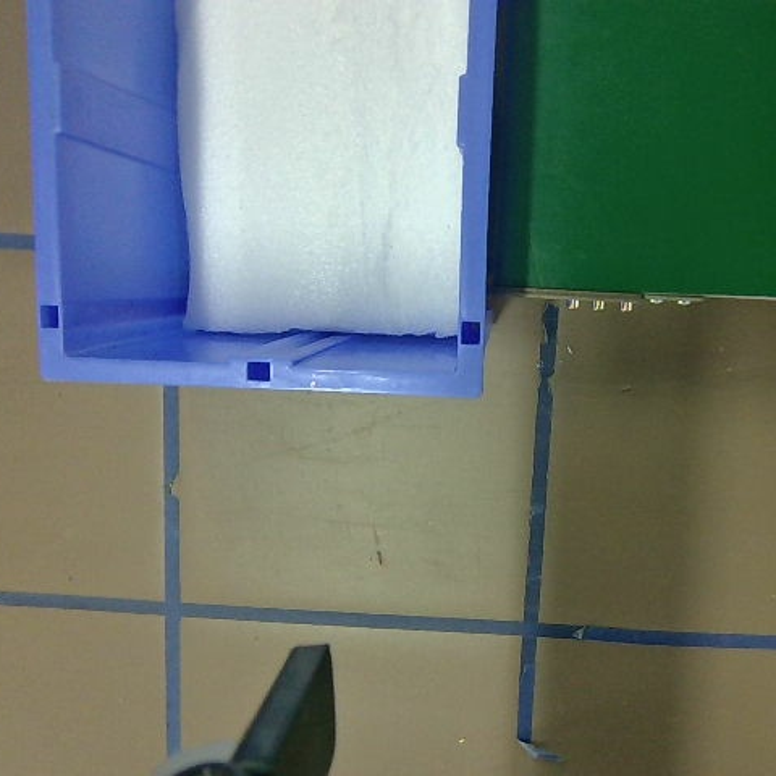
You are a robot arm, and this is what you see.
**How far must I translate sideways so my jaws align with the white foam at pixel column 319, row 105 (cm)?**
That's 11.5cm to the left.

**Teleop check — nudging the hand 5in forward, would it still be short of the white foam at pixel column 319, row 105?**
yep

